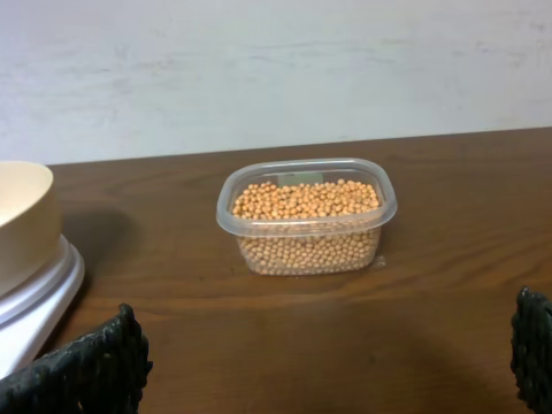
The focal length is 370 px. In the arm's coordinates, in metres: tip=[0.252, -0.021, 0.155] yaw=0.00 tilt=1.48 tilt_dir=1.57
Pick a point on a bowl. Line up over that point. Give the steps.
Bowl: pixel (1, 191)
Where the gripper would land: below the picture
Offset right in the picture ~ -0.306 m
Offset up in the picture ~ 0.247 m
Picture right, in the arm's axes = (cos(yaw), sin(yaw)) = (cos(0.00), sin(0.00)) = (1.000, 0.000)
Picture up, in the arm's axes = (-sin(yaw), cos(yaw)) = (0.000, 1.000)
Move = offset right * picture right + offset up * picture up = -0.306 * (1.000, 0.000) + 0.247 * (0.000, 1.000) = (-0.306, 0.247) m
Goal = tip + move = (0.252, -0.021) + (-0.306, 0.247) = (-0.054, 0.226) m
Distance to move = sqrt((-0.306)**2 + 0.247**2) = 0.393 m
Lined up to begin with (within 0.02 m)? 0.393 >= 0.02, so no
